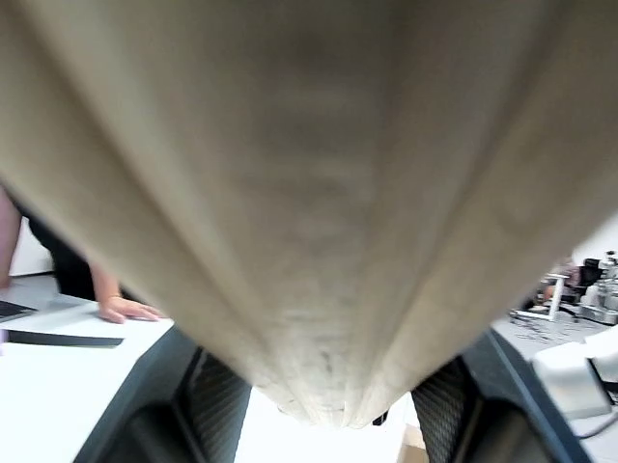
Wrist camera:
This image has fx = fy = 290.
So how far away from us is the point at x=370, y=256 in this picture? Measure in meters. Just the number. 0.045
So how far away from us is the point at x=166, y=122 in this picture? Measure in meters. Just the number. 0.037
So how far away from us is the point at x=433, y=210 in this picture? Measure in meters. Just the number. 0.041
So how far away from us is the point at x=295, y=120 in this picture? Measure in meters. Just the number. 0.036
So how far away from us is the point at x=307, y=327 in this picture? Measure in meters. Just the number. 0.056
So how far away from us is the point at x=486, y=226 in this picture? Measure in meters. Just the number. 0.042
